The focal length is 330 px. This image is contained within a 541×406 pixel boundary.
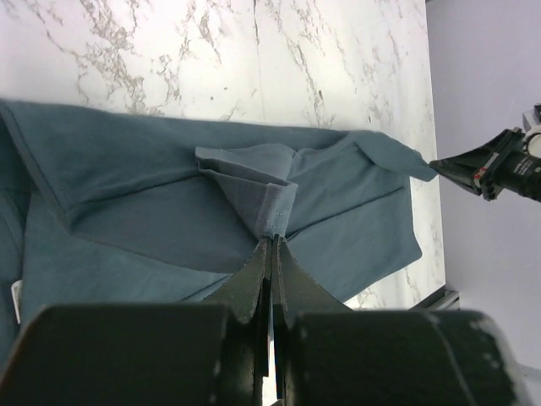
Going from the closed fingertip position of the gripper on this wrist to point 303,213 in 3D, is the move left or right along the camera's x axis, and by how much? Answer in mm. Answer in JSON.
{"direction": "right", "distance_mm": 38}

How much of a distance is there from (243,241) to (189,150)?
124 millimetres

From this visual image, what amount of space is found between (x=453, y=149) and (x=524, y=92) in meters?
0.171

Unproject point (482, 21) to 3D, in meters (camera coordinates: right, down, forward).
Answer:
(0.452, -0.399, 0.714)

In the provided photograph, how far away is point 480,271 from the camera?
2.511 feet

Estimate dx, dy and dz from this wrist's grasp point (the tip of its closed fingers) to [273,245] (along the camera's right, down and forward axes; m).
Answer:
(0.001, -0.003, -0.020)

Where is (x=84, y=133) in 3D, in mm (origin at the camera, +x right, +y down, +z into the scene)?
(-149, -56, 256)

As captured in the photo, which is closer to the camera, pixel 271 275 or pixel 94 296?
pixel 271 275

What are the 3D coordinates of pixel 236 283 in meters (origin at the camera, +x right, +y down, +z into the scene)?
(-0.011, 0.022, 0.093)

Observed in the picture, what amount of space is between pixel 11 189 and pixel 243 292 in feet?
0.754

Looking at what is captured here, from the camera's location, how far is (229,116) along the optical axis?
0.361 metres

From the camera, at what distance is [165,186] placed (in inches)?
11.61

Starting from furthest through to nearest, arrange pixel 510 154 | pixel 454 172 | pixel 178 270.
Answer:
pixel 454 172 > pixel 510 154 > pixel 178 270

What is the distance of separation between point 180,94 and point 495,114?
2.286 feet

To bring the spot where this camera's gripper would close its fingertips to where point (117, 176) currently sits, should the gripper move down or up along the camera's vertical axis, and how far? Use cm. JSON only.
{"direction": "up", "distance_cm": 4.2}

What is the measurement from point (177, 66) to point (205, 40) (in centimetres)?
4.9

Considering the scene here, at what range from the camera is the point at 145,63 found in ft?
0.986

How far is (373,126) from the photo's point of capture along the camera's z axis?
0.562 meters

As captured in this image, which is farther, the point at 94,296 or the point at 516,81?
the point at 516,81

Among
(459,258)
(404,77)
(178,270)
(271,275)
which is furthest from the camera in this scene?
(459,258)

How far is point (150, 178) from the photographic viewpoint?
286mm

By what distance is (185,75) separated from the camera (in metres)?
0.328

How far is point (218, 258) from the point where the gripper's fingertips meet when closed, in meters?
0.090

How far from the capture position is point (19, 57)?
0.238 meters

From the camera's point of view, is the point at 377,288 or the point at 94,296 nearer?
the point at 94,296

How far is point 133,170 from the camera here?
11.08 inches
